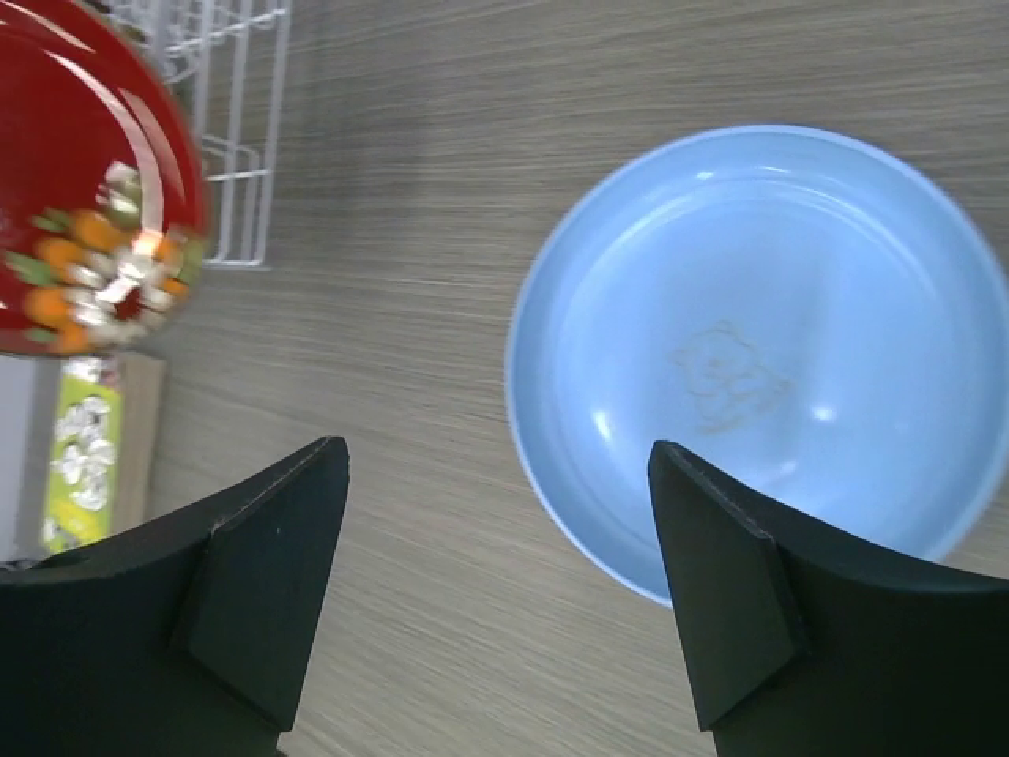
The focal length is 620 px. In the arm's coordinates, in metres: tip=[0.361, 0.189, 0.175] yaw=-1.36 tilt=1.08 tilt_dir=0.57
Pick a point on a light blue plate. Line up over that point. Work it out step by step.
Light blue plate: at (765, 298)
Going straight down, the gripper lands at: (687, 446)
Gap right in the picture ≈ 0.037 m
Gap up in the picture ≈ 0.063 m
Picture right, in the arm's axes = (cos(yaw), sin(yaw)) = (cos(-1.36), sin(-1.36)) = (0.209, -0.978)
Picture up, in the arm's axes = (-sin(yaw), cos(yaw)) = (0.978, 0.209)
Move = gap right × picture right + gap up × picture up = 0.037 × (0.209, -0.978) + 0.063 × (0.978, 0.209) = (0.069, -0.023) m
Goal = tip + move = (0.361, 0.189) + (0.069, -0.023) = (0.430, 0.166) m
Length of the move = √(0.069² + (-0.023)²) = 0.073 m
Lined up before the move (within 0.02 m)? 0.073 ≥ 0.02, so no
